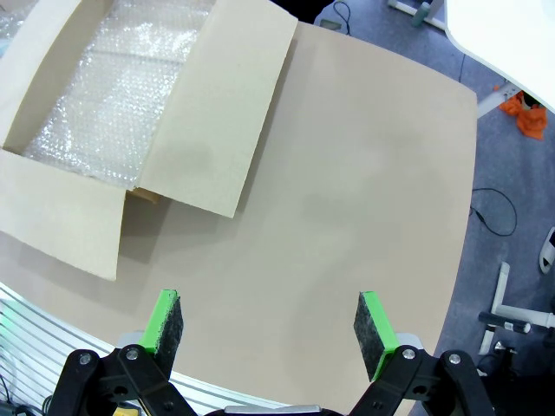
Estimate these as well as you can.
1. i need the depth for the spot at pixel (84, 383)
[A] 0.12 m
[B] 0.07 m
[C] 0.20 m
[D] 0.04 m
B
2. i need the depth for the spot at pixel (470, 268)
[A] 1.43 m
[B] 0.66 m
A
3. i need the depth for the spot at pixel (479, 331)
[A] 1.39 m
[B] 13.01 m
[C] 2.93 m
[D] 6.17 m
A
4. i need the depth for the spot at pixel (506, 48)
[A] 0.53 m
[B] 0.14 m
[C] 0.27 m
[D] 0.07 m
A
5. i need the depth for the spot at pixel (465, 204)
[A] 0.06 m
[B] 0.45 m
[C] 0.24 m
[D] 0.12 m
B
6. i need the depth for the spot at pixel (261, 159)
[A] 0.29 m
[B] 0.44 m
[C] 0.67 m
[D] 0.19 m
B
7. The spot at pixel (84, 383) to the spot at pixel (470, 268), how far?
[A] 1.08 m
[B] 0.66 m
[C] 1.74 m
C
8. Please tell me the depth of the spot at pixel (7, 252) as seen from the camera.
[A] 0.41 m
[B] 0.86 m
A
